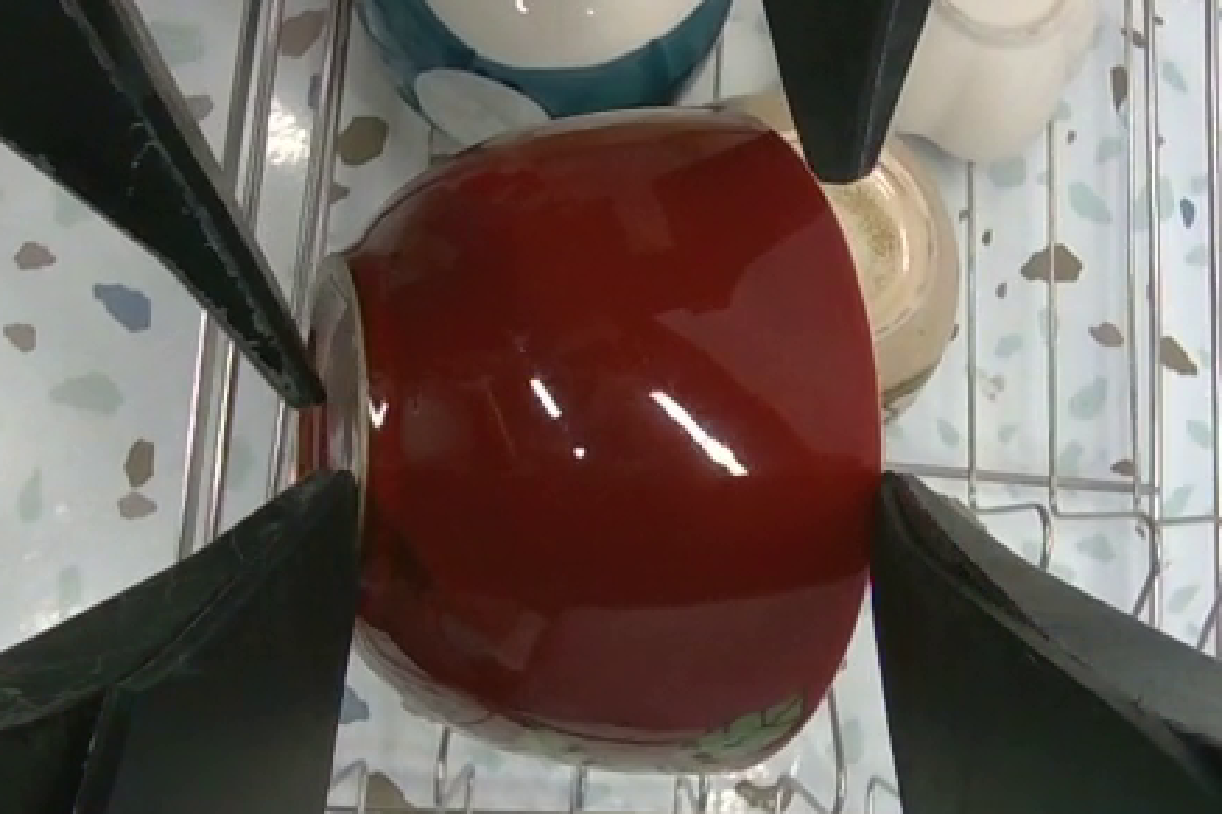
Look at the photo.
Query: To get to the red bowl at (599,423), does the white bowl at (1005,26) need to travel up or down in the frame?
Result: down
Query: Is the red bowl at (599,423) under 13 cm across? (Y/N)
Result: Y
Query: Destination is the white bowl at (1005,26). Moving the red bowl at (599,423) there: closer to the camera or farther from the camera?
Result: farther
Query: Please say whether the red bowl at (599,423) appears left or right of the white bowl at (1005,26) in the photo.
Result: left
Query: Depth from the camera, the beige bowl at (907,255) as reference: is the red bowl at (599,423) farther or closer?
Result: closer
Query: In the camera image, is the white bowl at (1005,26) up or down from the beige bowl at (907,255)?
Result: up
